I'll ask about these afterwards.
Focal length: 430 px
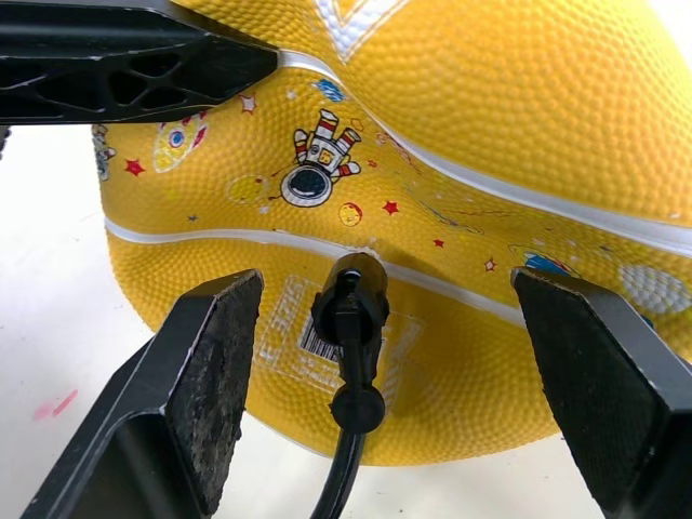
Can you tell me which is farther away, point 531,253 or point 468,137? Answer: point 531,253
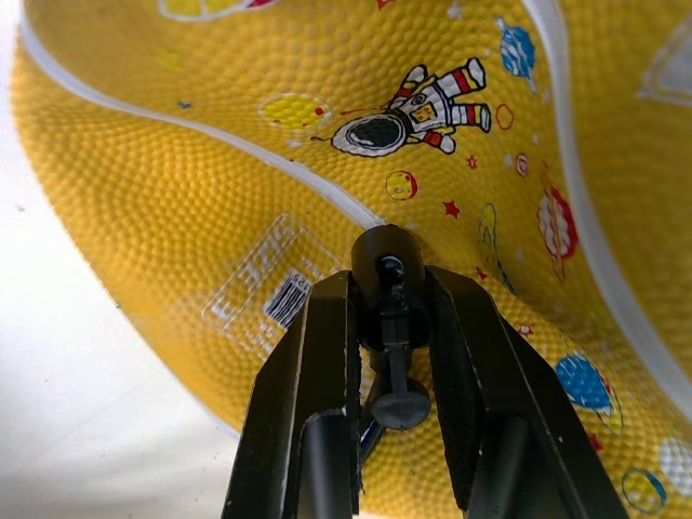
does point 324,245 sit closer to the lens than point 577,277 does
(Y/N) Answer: N
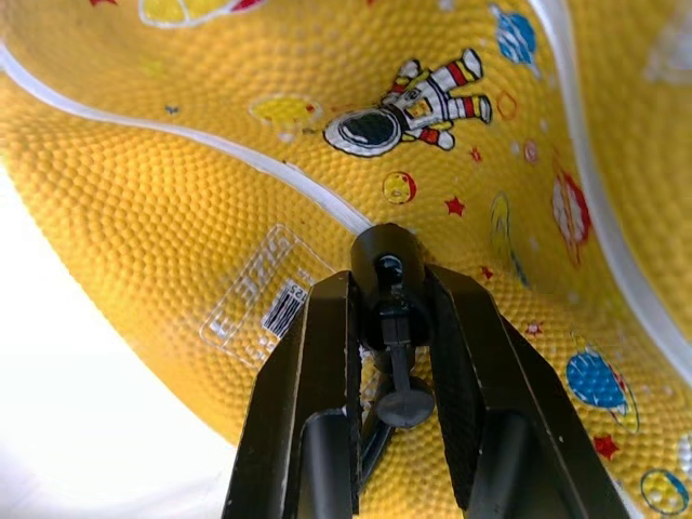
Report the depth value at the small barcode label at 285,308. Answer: 4.1 inches
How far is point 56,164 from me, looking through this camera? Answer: 3.2 inches
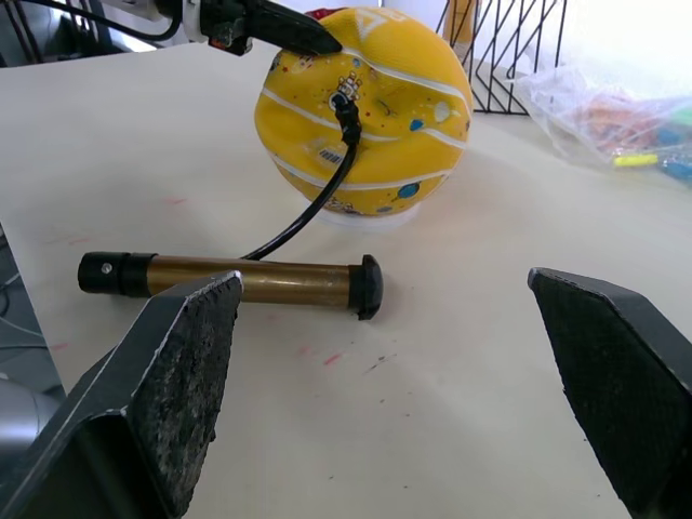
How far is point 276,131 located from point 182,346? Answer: 11.9 inches
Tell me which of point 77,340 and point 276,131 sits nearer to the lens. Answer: point 77,340
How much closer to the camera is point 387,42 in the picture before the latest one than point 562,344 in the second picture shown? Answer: 0.9 inches
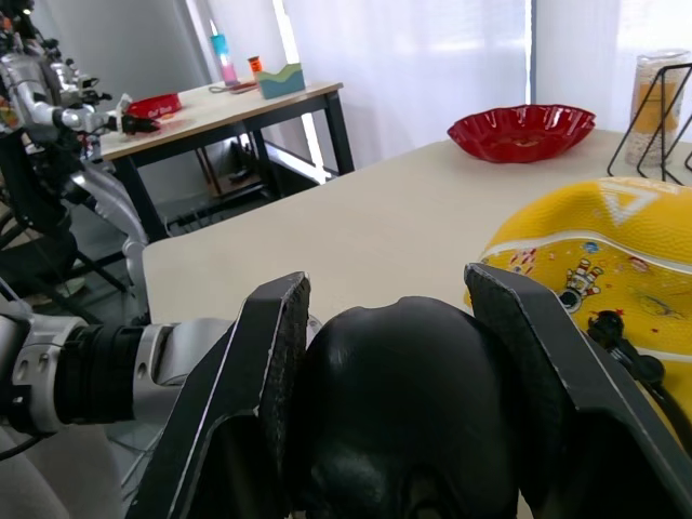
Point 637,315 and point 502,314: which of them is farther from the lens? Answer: point 637,315
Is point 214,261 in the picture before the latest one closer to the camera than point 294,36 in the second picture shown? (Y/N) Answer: N
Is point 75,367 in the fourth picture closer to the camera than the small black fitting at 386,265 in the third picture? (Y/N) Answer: N
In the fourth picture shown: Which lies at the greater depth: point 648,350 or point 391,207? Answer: point 391,207
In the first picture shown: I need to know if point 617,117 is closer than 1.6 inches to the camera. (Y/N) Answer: N
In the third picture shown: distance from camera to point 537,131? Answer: 2.7 inches
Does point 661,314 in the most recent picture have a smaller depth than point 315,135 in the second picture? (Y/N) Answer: N
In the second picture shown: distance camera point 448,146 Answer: 3.4 inches
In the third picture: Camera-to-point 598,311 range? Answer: 3.0 inches
